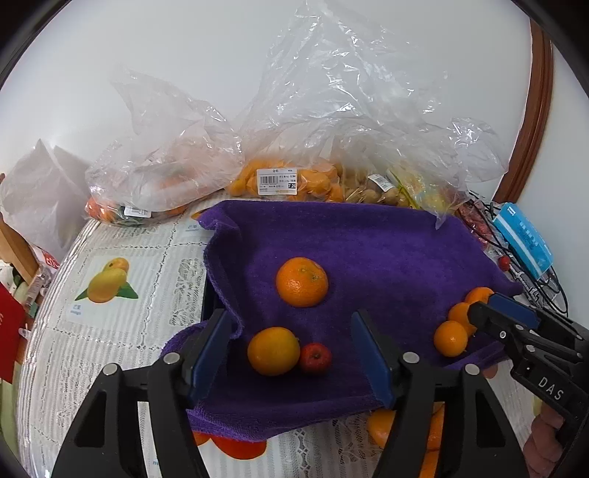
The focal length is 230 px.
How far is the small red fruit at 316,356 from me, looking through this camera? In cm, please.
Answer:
Approximately 14.0 centimetres.
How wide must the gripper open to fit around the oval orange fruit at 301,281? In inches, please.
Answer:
1.7 inches
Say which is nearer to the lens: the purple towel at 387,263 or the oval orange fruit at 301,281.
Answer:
The oval orange fruit, I think.
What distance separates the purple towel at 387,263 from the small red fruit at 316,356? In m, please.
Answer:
The distance is about 0.147 metres.
